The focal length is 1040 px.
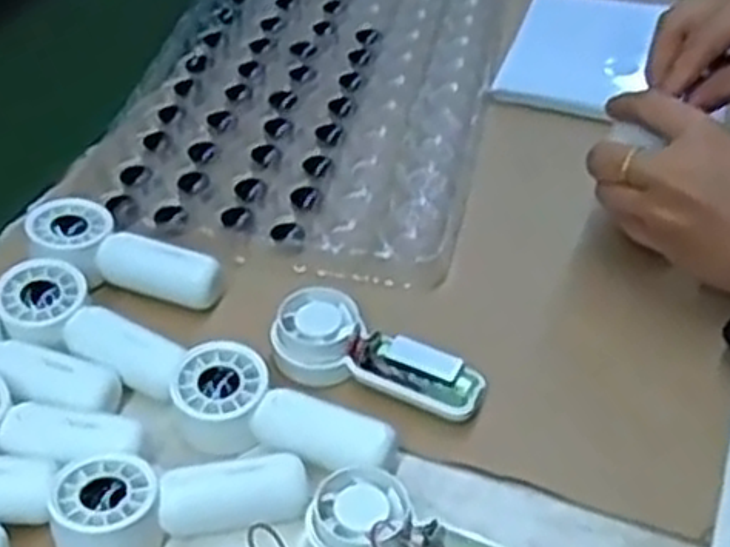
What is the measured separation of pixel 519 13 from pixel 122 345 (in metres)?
0.432

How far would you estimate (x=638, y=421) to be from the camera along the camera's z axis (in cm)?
55.3

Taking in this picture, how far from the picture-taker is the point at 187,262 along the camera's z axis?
0.554 metres

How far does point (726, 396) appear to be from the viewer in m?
0.528

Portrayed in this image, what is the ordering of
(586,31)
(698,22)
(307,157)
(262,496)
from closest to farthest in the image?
(262,496) → (698,22) → (307,157) → (586,31)

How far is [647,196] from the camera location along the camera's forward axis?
54.1cm

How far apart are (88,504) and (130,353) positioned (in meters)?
0.095

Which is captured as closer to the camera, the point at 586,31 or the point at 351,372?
the point at 351,372

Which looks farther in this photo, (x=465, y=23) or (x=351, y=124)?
(x=465, y=23)

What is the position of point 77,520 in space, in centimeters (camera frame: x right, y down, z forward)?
(-12.0, 10.3, 42.7)

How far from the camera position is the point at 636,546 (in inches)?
17.98

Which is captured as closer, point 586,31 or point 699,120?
point 699,120

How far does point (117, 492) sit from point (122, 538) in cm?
2.0

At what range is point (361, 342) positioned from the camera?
0.518 metres

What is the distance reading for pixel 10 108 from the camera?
74.4 centimetres

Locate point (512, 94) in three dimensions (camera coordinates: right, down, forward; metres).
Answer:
(0.099, -0.121, 0.710)

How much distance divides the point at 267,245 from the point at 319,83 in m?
0.173

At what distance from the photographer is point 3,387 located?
0.485 m

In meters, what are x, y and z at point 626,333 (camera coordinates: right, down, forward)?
(0.142, 0.033, 0.570)

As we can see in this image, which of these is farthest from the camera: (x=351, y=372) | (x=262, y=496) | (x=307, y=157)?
(x=307, y=157)

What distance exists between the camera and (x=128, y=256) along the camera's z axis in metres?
0.556

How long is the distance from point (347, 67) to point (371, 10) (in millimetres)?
82

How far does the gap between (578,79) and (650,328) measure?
22.8cm
